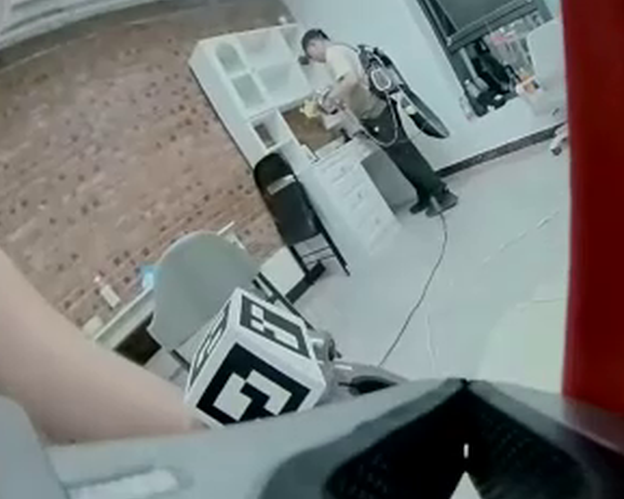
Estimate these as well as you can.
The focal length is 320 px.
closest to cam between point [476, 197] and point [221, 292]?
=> Point [221, 292].
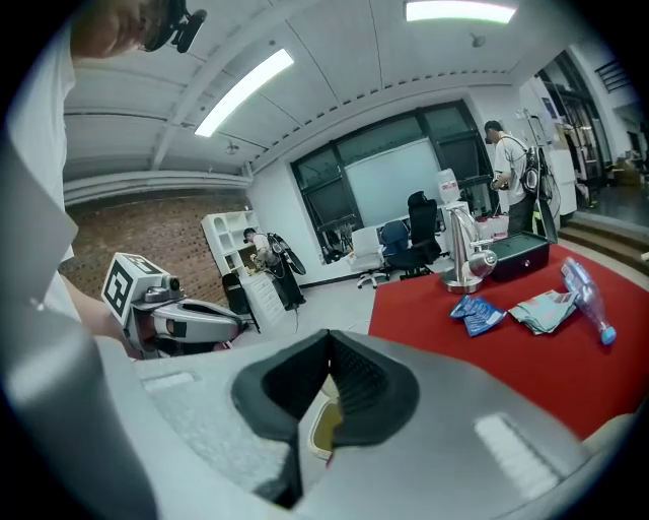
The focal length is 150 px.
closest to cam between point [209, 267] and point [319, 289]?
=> Point [209, 267].
